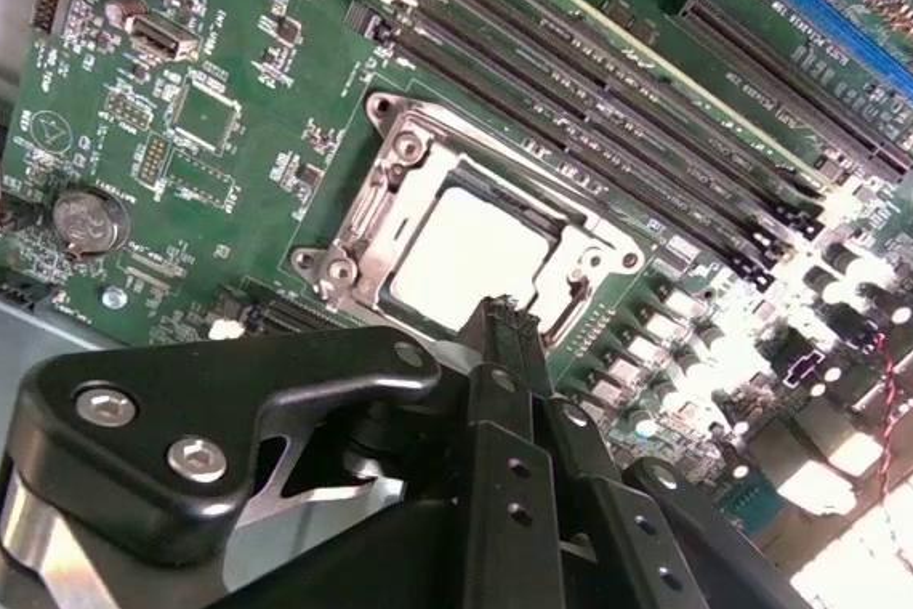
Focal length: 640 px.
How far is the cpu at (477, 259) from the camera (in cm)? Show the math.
Physical size ≈ 4.3 cm
Opposite edges: (440, 323), (505, 212)
Size in the image = √((505 - 440)² + (323 - 212)²) = 129 px
Distance from the camera = focal length × physical size / size in the image = 640 × 4.3 / 129 = 21.3 cm
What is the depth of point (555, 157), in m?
0.196
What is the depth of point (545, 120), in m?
0.190
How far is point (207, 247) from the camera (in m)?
0.212
